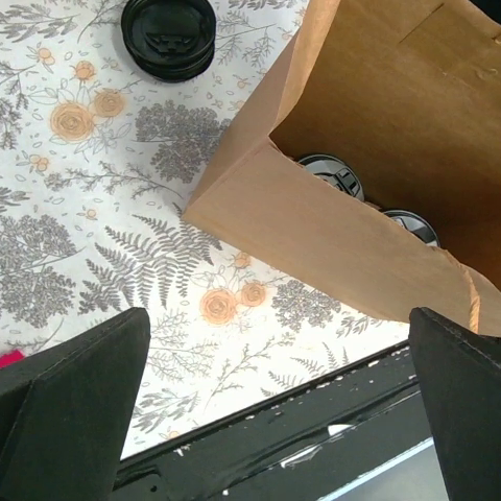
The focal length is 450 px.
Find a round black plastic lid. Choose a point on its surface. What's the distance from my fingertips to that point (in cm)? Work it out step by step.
Where the fingertips would meet: pixel (281, 312), depth ≈ 14.9 cm
Round black plastic lid: pixel (167, 26), depth ≈ 45.3 cm
Forward = object depth - fingertip depth = 45.3 - 14.9 = 30.4 cm
Right of the fingertips ≈ -12.0 cm
Down from the fingertips ≈ -25.1 cm
Distance = sqrt(forward^2 + right^2 + down^2) = sqrt(30.4^2 + (-12.0)^2 + (-25.1)^2) = 41.2 cm
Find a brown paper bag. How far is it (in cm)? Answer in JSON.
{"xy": [404, 89], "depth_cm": 31.5}
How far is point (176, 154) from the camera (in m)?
0.480
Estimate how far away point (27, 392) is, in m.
0.079
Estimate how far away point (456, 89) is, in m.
0.296
